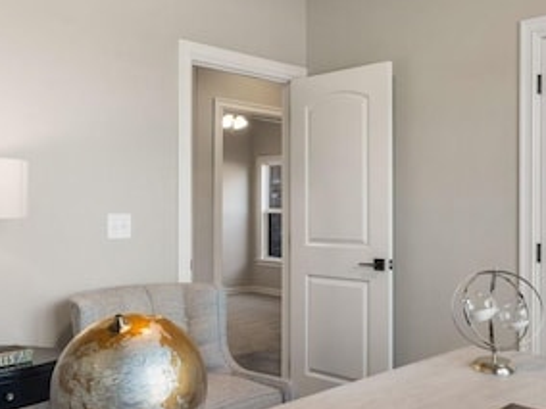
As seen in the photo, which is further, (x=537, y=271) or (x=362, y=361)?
(x=362, y=361)

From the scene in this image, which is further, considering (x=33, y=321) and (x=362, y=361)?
(x=362, y=361)

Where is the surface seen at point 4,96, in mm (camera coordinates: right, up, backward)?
(-1140, 463, -2804)

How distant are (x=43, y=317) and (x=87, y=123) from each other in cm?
92

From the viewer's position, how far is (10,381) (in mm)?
2324

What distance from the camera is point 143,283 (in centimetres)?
323

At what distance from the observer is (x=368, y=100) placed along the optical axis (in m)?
3.48

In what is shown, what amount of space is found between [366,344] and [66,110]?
1.98 m

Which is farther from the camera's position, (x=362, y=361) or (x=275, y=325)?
(x=275, y=325)

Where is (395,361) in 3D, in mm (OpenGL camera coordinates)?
(705, -900, -3498)

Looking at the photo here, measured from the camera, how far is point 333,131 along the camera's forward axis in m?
3.68

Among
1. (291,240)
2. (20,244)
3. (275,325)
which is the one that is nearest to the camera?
(20,244)

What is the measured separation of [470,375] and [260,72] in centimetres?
257

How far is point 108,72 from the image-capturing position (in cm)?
312

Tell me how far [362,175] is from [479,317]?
189 centimetres

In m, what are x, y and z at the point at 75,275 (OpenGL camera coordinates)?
(-0.91, -0.33, -3.01)

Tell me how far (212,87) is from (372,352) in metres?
3.36

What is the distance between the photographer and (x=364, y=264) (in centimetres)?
350

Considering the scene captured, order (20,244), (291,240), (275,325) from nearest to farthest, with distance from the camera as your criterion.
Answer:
(20,244) < (291,240) < (275,325)

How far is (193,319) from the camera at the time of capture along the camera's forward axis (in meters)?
3.04

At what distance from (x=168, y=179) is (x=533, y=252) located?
1.88 metres

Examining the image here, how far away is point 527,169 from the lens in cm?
291

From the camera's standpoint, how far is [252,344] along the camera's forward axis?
5.88m
